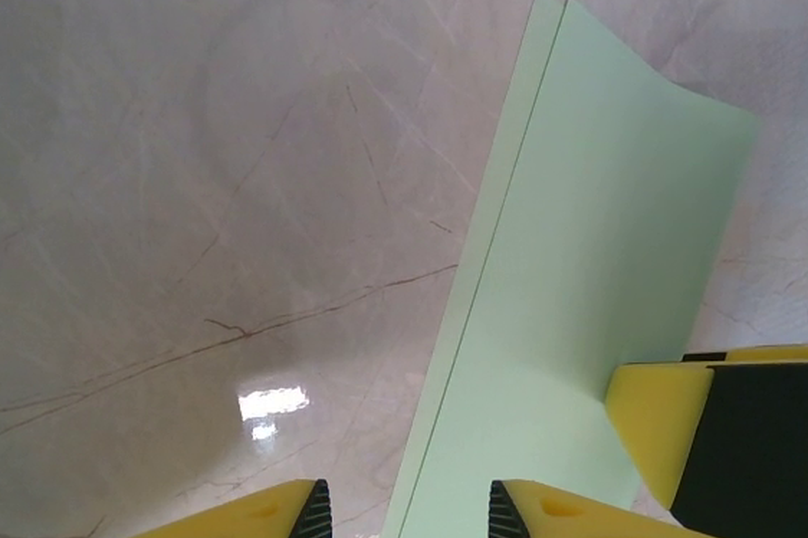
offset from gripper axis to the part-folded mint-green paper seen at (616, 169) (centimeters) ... 5 to the right; 4 up
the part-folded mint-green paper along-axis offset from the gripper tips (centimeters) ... 8
